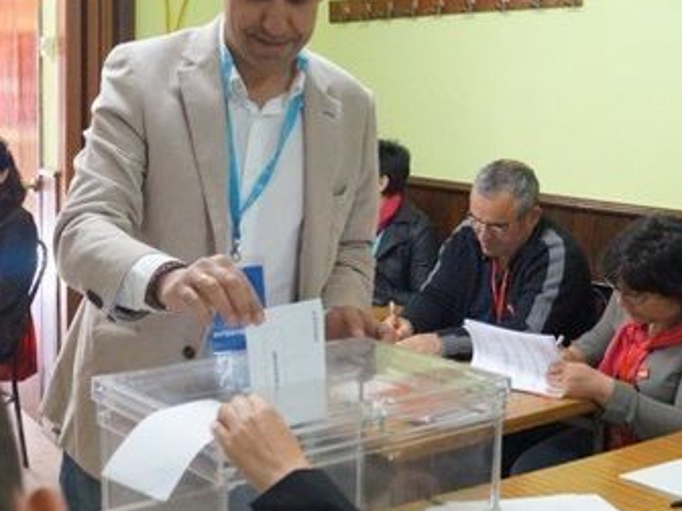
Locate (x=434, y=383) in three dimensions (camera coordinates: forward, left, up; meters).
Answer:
(1.41, -0.12, -0.16)

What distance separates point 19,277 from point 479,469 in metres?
2.77

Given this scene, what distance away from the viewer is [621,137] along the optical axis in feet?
11.3

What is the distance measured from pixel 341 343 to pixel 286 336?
263 millimetres

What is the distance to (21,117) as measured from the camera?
5099 millimetres

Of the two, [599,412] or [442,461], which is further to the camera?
[599,412]

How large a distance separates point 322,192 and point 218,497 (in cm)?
62

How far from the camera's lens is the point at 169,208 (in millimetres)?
1628

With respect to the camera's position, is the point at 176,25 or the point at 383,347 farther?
the point at 176,25

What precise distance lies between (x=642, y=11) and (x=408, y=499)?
2.33 meters

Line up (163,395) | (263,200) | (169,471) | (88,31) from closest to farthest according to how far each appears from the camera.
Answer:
(169,471) < (163,395) < (263,200) < (88,31)

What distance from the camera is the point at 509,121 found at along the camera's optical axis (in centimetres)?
387

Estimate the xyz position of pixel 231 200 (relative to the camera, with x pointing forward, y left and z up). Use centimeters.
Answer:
(164, 16, 8)

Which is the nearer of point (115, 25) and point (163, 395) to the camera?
point (163, 395)

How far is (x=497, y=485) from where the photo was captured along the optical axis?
57.4 inches

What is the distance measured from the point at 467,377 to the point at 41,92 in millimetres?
3706

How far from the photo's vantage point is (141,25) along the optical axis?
4.54m

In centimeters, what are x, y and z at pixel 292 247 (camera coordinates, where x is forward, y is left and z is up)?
(172, 7, 1)

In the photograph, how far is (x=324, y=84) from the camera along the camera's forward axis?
1.73 m

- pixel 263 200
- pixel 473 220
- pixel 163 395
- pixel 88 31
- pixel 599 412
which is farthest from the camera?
pixel 88 31

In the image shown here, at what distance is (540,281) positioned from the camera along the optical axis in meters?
3.21

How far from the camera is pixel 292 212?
171 cm

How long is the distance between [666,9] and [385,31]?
4.59 ft
